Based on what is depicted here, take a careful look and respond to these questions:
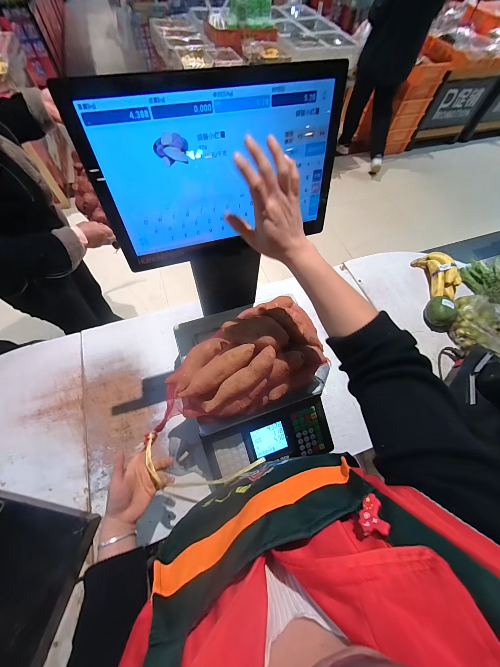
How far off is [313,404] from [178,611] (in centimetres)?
45.8

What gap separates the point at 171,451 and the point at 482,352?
96.8 cm

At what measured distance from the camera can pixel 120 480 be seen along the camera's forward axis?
44.6 cm

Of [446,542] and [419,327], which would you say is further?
[419,327]

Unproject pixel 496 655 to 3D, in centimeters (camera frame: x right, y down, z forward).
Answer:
(13.4, 17.5, 13.1)

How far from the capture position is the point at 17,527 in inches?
20.48

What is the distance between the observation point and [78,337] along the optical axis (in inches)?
30.62

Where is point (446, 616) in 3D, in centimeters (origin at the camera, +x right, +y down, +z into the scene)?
(11.8, 17.1, 14.6)

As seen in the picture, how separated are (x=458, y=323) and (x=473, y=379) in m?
0.21

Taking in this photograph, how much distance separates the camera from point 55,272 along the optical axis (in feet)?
2.65

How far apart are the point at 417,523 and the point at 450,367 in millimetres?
760

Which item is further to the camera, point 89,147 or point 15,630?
point 15,630

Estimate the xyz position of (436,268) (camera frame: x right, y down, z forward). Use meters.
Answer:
(0.709, -0.245, 0.920)

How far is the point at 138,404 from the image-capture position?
707 mm

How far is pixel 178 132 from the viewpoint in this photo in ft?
1.06

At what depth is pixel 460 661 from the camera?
134 mm

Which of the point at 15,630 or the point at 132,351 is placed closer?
the point at 15,630

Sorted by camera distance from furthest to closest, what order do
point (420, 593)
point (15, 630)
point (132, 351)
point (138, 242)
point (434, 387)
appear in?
point (132, 351) → point (15, 630) → point (138, 242) → point (434, 387) → point (420, 593)

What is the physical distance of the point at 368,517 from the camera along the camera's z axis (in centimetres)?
22.0

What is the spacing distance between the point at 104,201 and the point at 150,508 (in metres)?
0.66

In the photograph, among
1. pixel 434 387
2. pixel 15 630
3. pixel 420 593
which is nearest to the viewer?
pixel 420 593

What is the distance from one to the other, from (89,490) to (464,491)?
758mm

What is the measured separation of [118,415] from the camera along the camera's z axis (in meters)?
0.69
